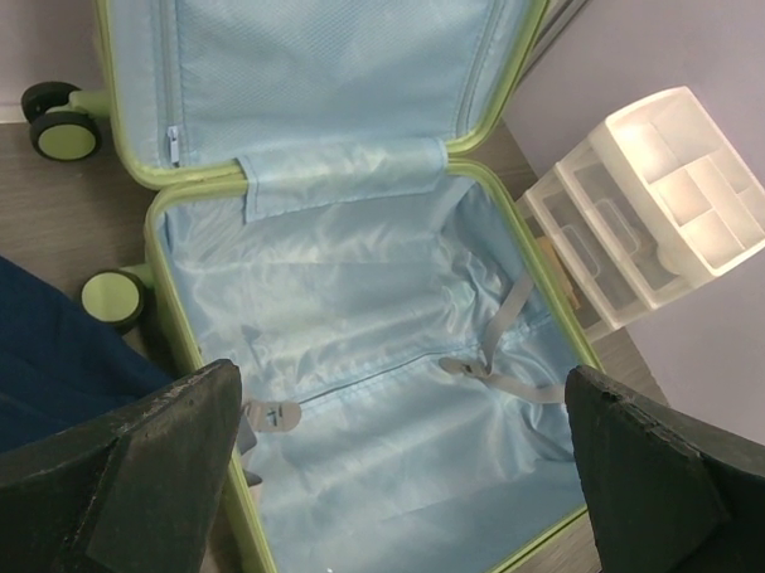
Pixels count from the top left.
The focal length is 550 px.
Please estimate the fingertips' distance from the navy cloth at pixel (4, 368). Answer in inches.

Roughly 13.2 inches

